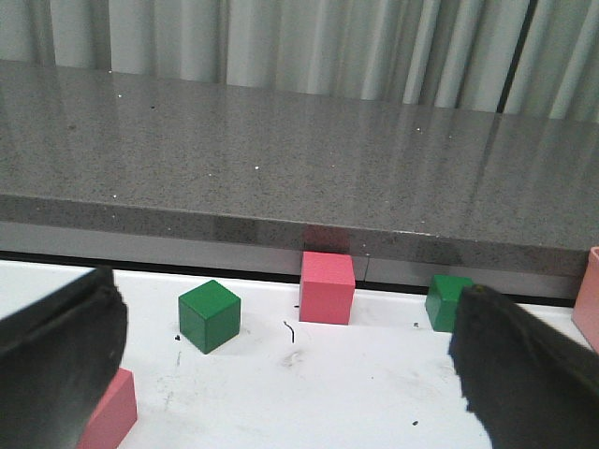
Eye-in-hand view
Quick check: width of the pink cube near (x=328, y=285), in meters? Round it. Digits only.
0.06

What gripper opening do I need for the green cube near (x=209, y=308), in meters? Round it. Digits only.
0.07

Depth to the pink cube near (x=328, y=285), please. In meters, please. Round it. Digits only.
0.52

